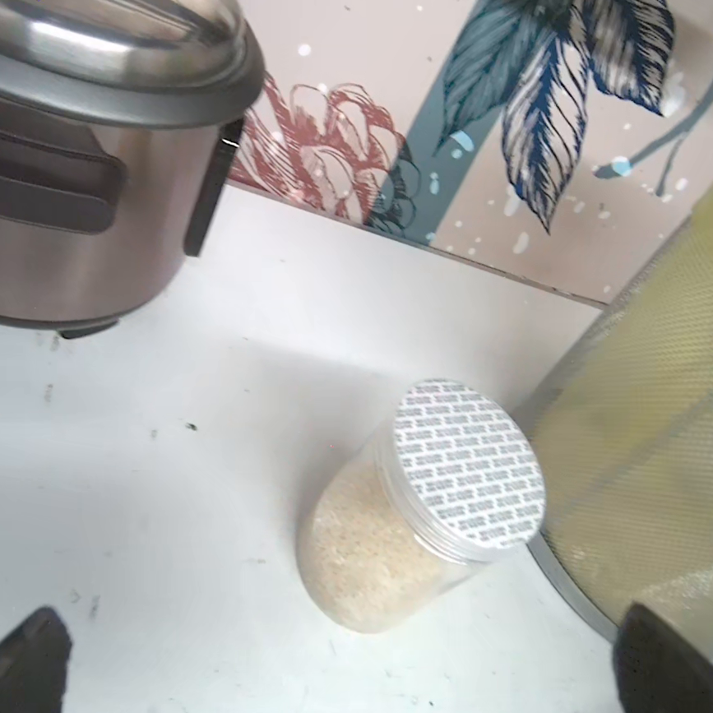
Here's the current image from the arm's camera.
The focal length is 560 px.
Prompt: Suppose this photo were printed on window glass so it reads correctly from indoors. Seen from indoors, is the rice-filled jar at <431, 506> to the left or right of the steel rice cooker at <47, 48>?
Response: Right.

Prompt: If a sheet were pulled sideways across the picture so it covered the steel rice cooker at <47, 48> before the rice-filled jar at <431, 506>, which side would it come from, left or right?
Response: Left.

